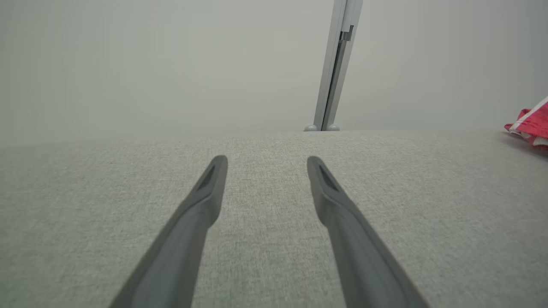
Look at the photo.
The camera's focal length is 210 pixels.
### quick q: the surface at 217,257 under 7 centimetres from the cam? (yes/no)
No.

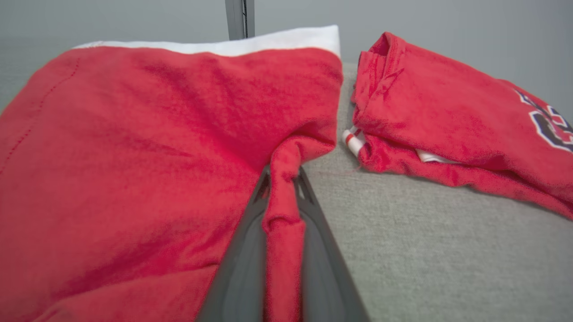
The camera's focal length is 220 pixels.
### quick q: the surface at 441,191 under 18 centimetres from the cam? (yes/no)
Yes.

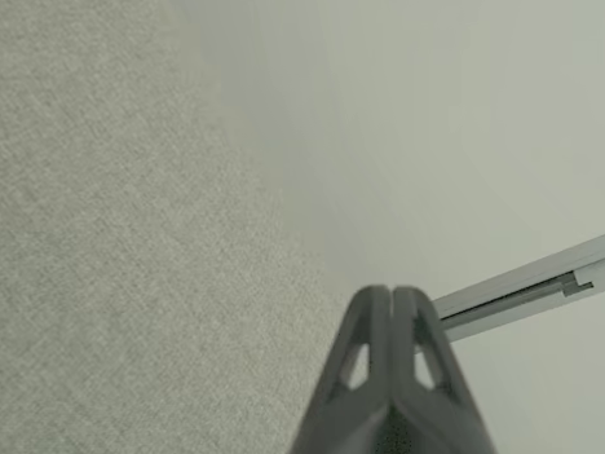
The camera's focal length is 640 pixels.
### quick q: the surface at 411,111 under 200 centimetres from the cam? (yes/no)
Yes.

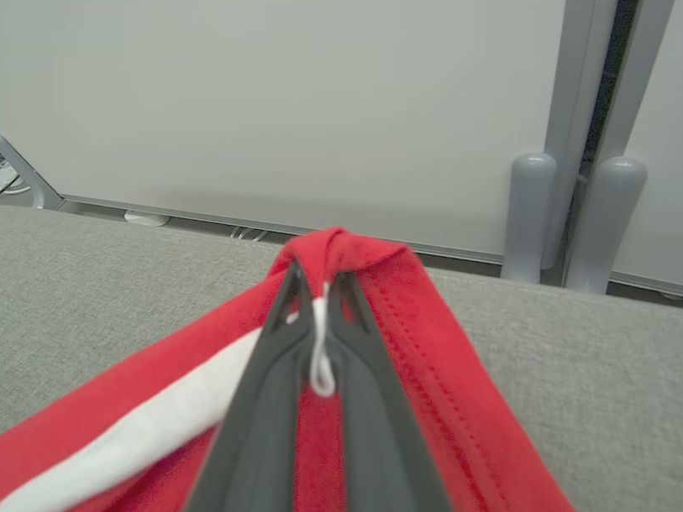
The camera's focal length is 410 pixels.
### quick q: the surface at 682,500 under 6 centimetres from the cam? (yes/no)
No.

